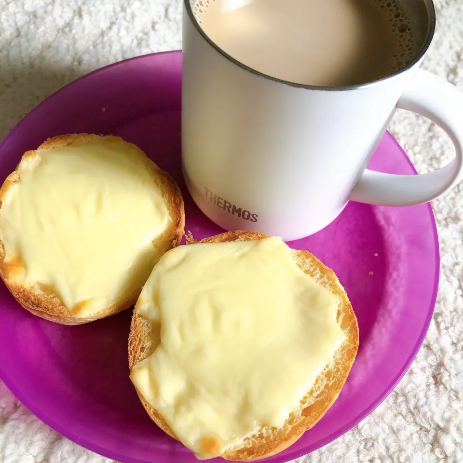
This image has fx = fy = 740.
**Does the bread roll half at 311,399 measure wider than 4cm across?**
yes

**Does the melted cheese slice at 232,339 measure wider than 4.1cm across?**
yes

